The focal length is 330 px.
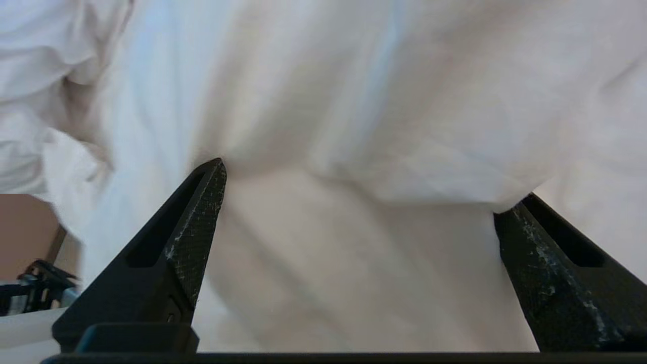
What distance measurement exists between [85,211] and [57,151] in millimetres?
83

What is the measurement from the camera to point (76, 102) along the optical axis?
1.558 ft

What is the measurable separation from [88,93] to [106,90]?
0.120ft

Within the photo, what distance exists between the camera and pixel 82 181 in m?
0.428

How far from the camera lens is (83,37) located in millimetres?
455

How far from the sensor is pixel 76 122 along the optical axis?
1.572 feet

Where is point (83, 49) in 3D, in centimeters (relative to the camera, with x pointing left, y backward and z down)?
(34.2, -45.9, -19.0)

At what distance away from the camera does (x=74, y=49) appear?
0.447 metres

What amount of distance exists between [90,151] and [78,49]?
5.73 inches

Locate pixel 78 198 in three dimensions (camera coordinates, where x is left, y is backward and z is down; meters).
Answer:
(0.321, -0.423, 0.019)

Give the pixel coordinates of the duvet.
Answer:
[384, 101]

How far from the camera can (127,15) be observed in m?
0.480

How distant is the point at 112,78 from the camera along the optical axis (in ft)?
1.550

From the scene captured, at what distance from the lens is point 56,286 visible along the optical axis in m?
0.699

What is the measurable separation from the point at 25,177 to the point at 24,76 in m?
0.125
